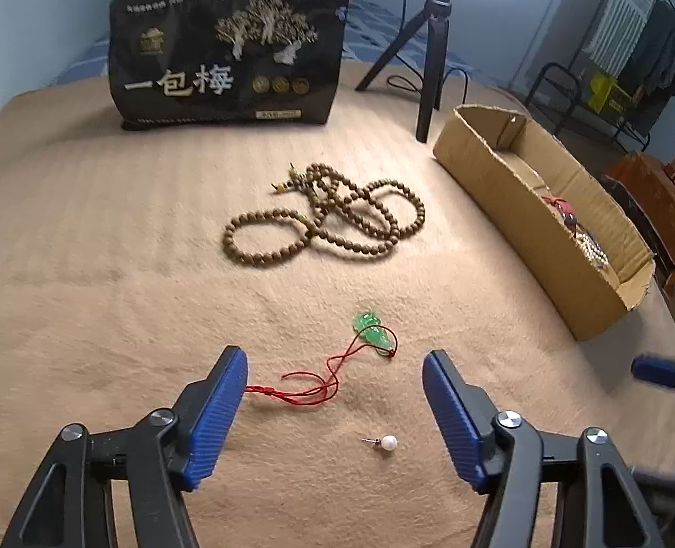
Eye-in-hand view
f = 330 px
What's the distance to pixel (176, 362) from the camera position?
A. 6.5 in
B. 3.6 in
A
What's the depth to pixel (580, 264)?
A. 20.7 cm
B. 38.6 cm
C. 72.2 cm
A
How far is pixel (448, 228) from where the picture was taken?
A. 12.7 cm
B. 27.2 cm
B
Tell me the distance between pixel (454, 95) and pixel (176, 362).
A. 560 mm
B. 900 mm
A
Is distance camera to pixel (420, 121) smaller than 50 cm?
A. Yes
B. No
A
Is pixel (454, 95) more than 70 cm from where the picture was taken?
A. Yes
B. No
B
